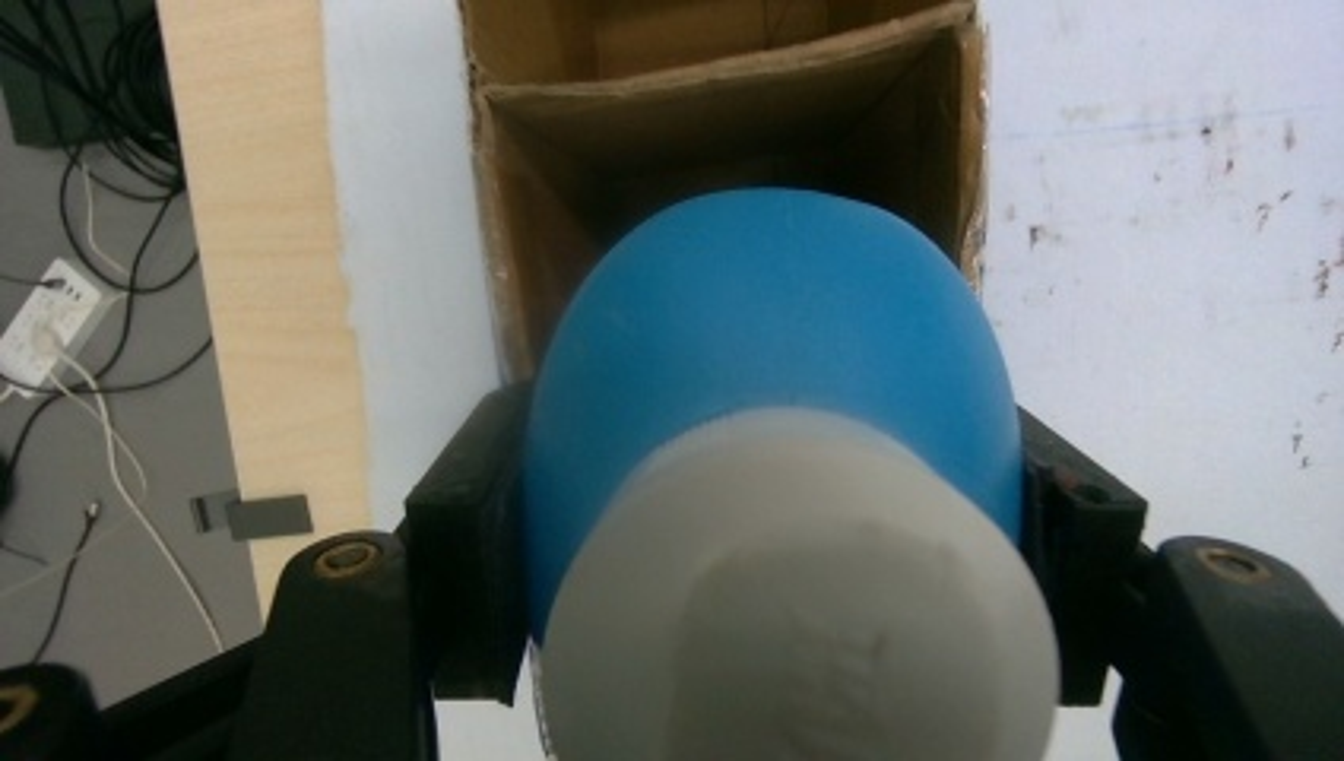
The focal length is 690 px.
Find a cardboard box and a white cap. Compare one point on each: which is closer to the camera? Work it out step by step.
Cardboard box: at (654, 103), depth ≈ 14.8 cm
White cap: at (800, 616), depth ≈ 5.3 cm
Comparison: 5.3 < 14.8
Closer to the camera: white cap
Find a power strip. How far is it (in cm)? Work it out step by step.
Pixel: (68, 305)
Opposite edges: (19, 309), (79, 351)
Span in the image = sqrt((79 - 19)^2 + (351 - 309)^2) = 73 px
Actual span ≈ 10.8 cm
Depth = focal length * actual span / span in the image = 690 * 10.8 / 73 = 102.1 cm
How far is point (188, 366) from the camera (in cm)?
103.0
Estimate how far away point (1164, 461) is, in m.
0.30
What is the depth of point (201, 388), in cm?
103.4
